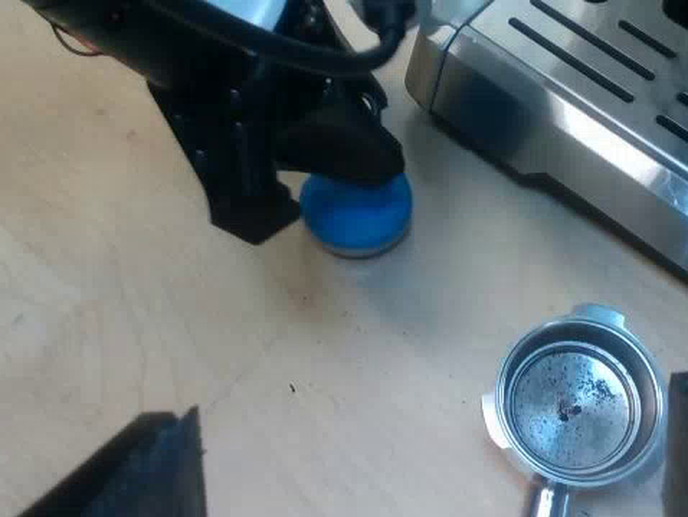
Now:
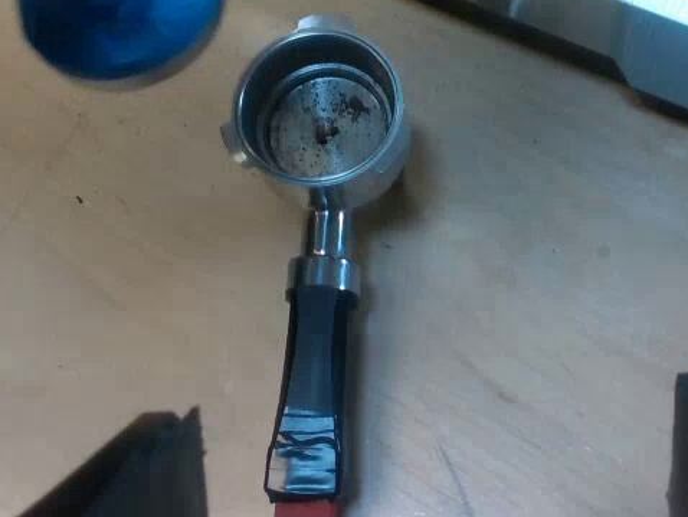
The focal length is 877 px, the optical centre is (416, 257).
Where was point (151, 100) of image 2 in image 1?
[374, 298]
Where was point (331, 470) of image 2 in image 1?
out of view
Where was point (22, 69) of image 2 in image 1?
hidden
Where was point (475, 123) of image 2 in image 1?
hidden
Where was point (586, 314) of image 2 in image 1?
out of view
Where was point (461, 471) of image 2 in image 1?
out of view
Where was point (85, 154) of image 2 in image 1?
[304, 341]
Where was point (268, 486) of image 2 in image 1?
out of view
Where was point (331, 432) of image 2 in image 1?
out of view
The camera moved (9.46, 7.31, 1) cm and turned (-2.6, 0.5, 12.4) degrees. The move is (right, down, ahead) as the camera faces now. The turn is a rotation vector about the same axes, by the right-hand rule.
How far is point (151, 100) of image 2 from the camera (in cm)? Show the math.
Same point in image 1: (374, 298)
Lens distortion: small
Without the rotation = (374, 298) rotated by (2.6, -0.5, -12.4) degrees = (372, 267)
Parallax in x = 372 - 151 = 221 px
Pixels from centre = 372 - 416 = -44 px
Depth = (focal length * move right - pixels from centre * move ahead) / parallax = (877 * 9.46 - (-44) * 1) / 221 = (8296.42 - (-44)) / 221 = 8340.42 / 221 = 37.7 cm
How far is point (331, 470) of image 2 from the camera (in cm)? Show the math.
Same point in image 1: out of view, so can't triangulate
Depth: about 28.9 cm
